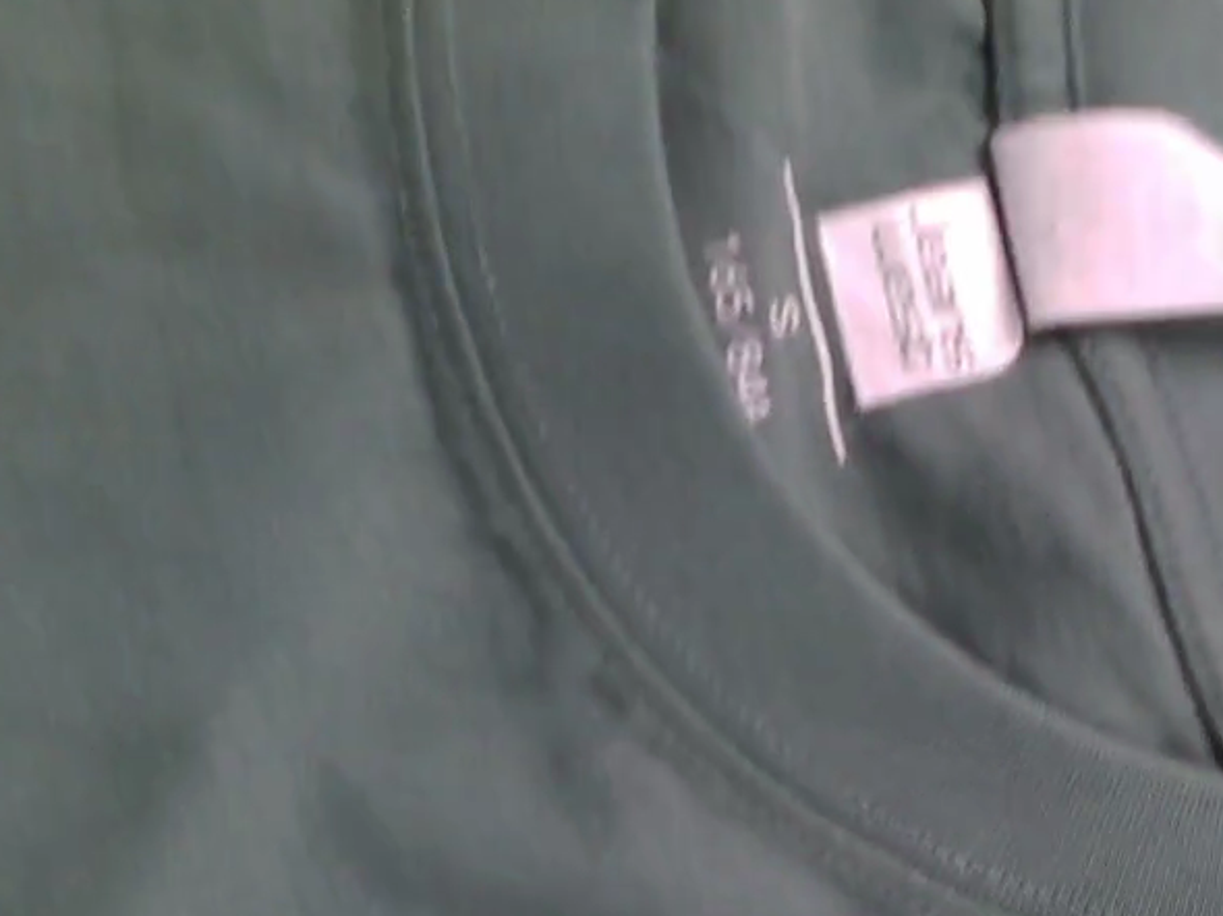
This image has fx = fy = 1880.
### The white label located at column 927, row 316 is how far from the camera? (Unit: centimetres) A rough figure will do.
20 centimetres

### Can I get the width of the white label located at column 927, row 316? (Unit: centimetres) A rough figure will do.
2 centimetres

